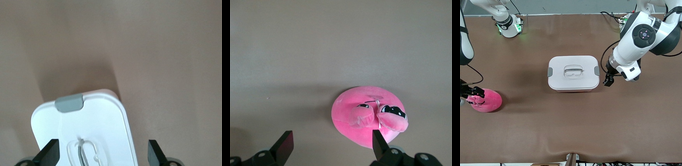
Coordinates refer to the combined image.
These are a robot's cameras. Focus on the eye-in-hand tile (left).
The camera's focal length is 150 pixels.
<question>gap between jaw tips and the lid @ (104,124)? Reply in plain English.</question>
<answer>18.5 centimeters from the fingertips.</answer>
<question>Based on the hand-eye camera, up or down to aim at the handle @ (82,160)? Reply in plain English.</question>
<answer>Move the hand down.</answer>
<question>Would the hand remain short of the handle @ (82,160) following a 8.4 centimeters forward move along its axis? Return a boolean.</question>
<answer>True</answer>
